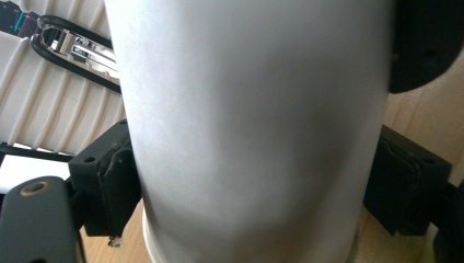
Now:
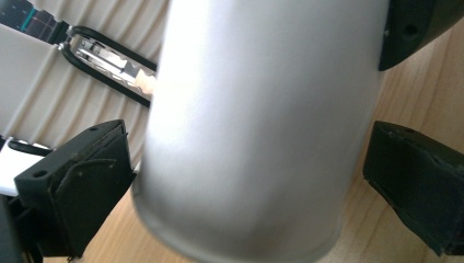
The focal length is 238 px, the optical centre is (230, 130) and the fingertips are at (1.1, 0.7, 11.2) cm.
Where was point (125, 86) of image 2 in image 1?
[106, 77]
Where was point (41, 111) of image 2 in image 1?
[14, 108]
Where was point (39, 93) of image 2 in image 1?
[11, 90]
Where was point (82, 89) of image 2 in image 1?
[58, 83]
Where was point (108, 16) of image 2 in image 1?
[77, 3]
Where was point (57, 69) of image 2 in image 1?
[27, 64]
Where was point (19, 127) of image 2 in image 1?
out of view
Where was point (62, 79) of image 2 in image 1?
[35, 74]
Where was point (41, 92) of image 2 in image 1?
[12, 89]
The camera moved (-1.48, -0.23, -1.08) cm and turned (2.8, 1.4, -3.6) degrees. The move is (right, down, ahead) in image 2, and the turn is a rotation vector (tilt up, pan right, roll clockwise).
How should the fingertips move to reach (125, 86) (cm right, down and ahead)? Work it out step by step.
Same point in image 1: (106, 77)
Lens distortion: small
Corrected for the turn = (106, 77) rotated by (-2.8, -1.4, 3.6) degrees = (103, 81)
Parallax in x = 103 − 125 = -22 px
Pixels from centre = 103 − 230 = -127 px
Depth = (focal length × move right − pixels from centre × move ahead) / parallax = (238 × (-1.48) − (-127) × (-1.08)) / (-22) = (-352.24 − 137.16) / (-22) = -489.4 / (-22) = 22.2 cm
Right of the camera = (x − centre x) × depth / focal length = (125 − 230) × 22.2 / 238 = -9.8 cm
Down from the camera = (y − centre y) × depth / focal length = (86 − 130) × 22.2 / 238 = -4.1 cm
Offset = (right, down, depth) − fingertips = (-9.8, -4.1, 22.2) − (1.1, 0.7, 11.2) = (-10.9, -4.8, 11.0) cm
Would closing now pinch that exact spot? no
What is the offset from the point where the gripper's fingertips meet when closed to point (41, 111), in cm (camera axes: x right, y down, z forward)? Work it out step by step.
Same point in image 1: (14, 108)
Lens distortion: small
Corrected for the turn = (14, 108) rotated by (-2.8, -1.4, 3.6) degrees = (6, 105)
Parallax in x = 6 − 41 = -35 px
Pixels from centre = 6 − 230 = -224 px
Depth = (focal length × move right − pixels from centre × move ahead) / parallax = (238 × (-1.48) − (-224) × (-1.08)) / (-35) = (-352.24 − 241.92) / (-35) = -594.16 / (-35) = 17.0 cm
Right of the camera ≈ -13.7 cm
Down from the camera ≈ -1.4 cm
Offset = (right, down, depth) − fingertips = (-13.7, -1.4, 17.0) − (1.1, 0.7, 11.2) = (-14.8, -2.1, 5.8) cm
Would closing now pinch that exact spot? no
